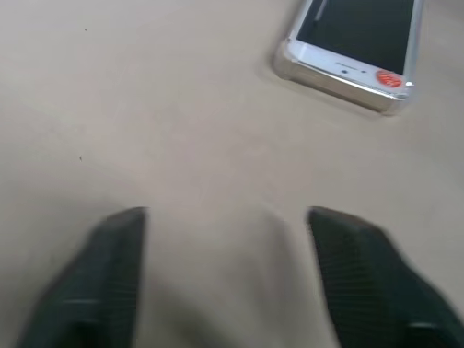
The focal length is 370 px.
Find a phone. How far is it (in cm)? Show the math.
Position in the image: (349, 47)
Edge pixels: (288, 36), (416, 51)
Size in the image = sqrt((416 - 288)^2 + (51 - 36)^2) = 129 px
Physical size ≈ 6.1 cm
Distance = focal length * physical size / size in the image = 370 * 6.1 / 129 = 17.5 cm
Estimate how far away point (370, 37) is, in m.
0.168
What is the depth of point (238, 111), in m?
0.141
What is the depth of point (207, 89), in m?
0.145
